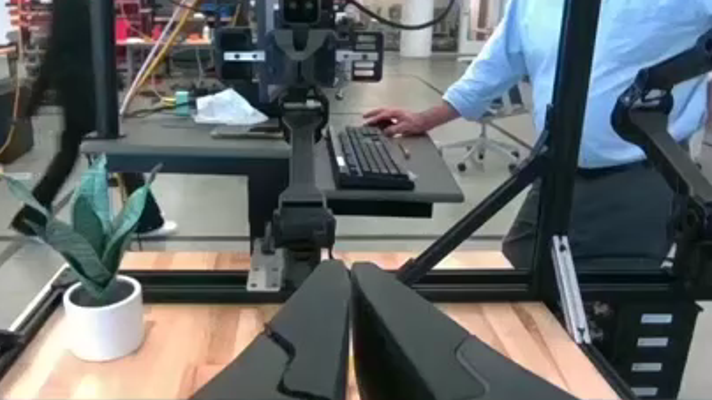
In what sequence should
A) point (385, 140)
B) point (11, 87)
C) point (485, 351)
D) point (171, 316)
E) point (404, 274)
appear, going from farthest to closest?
point (11, 87), point (385, 140), point (404, 274), point (171, 316), point (485, 351)

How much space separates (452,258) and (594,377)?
0.359 meters

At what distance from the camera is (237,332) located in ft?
2.684

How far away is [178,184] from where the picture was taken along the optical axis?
3668mm

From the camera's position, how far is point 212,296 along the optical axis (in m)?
0.890

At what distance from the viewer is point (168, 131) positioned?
53.84 inches

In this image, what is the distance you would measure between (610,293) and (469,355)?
38.82 inches

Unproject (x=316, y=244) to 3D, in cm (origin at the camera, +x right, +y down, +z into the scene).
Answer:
(-5.9, 6.2, 80.8)

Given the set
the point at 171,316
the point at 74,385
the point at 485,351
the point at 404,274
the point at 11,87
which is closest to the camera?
the point at 485,351

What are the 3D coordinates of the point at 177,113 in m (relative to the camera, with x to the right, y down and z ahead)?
(-0.490, -0.236, 1.512)

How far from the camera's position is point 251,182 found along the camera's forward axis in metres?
1.239

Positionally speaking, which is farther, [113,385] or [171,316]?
[171,316]

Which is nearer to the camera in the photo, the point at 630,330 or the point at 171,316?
the point at 171,316

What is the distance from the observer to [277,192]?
1.241m

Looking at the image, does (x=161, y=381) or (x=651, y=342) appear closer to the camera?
(x=161, y=381)

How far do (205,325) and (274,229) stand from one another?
173 millimetres

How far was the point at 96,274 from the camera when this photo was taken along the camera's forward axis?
2.311 ft

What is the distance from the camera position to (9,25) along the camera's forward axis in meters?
4.704

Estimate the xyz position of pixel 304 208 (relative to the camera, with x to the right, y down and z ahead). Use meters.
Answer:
(-0.075, 0.012, 0.796)

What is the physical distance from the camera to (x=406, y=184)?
4.262ft

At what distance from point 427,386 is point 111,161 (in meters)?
1.265

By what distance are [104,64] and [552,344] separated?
1.055 meters

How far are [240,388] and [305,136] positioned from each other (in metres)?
0.801
